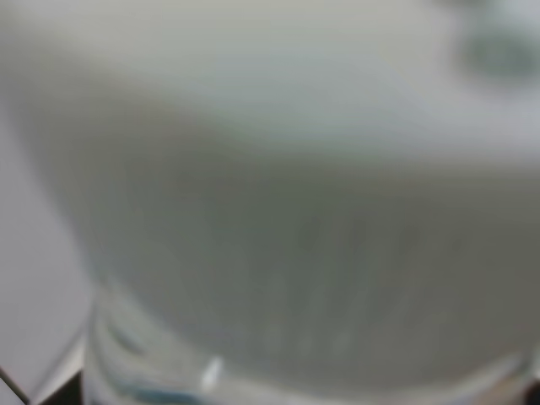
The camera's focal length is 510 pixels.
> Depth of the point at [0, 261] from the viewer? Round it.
32cm
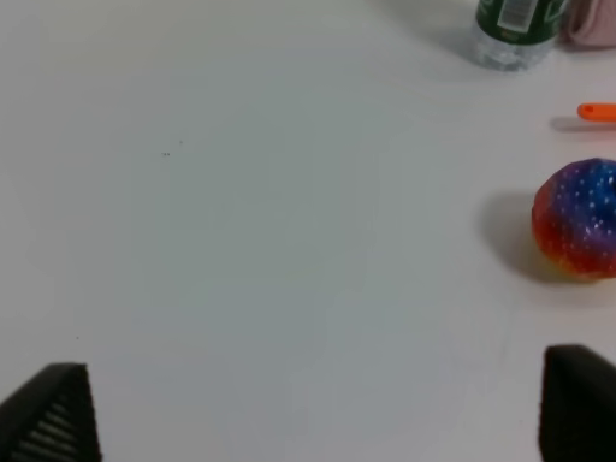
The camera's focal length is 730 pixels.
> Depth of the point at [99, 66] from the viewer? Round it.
53cm
